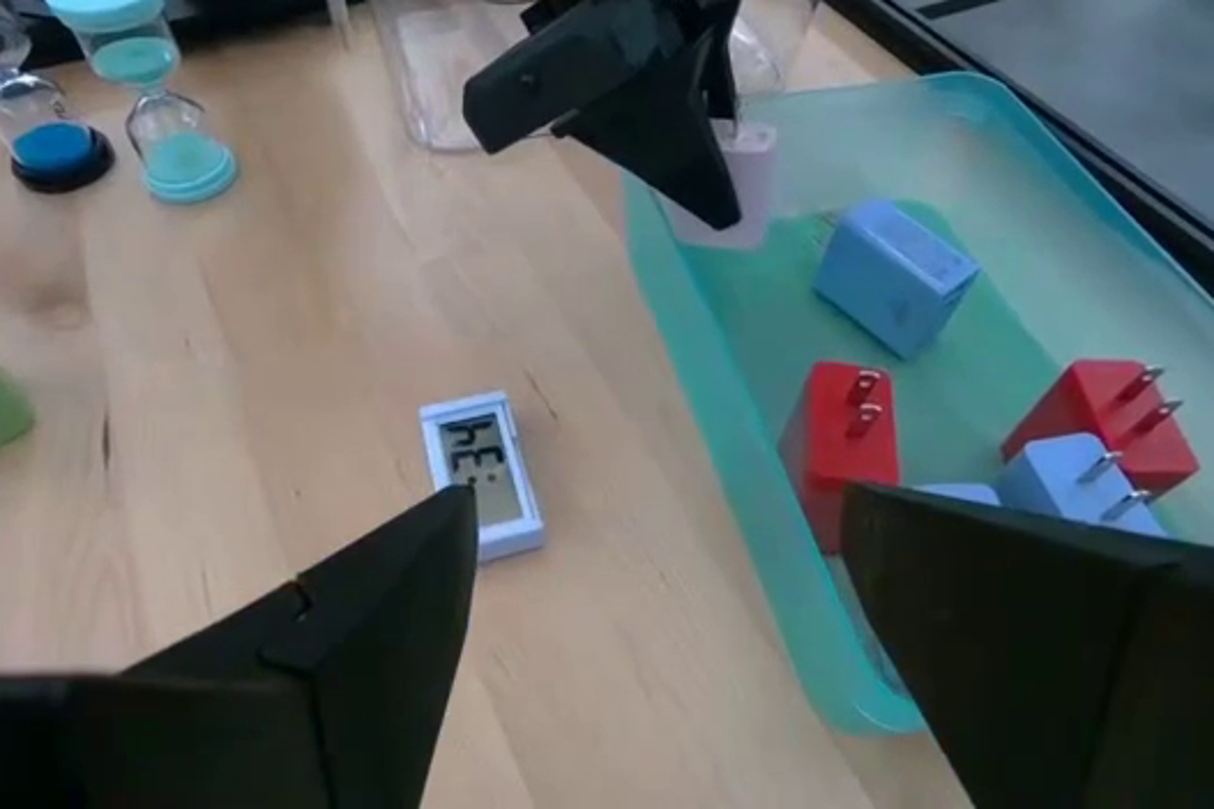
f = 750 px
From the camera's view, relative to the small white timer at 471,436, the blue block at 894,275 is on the right.
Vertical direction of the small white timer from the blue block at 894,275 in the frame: down
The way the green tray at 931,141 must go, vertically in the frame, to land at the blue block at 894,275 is down.
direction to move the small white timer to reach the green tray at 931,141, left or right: right
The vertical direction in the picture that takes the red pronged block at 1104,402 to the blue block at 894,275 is up.
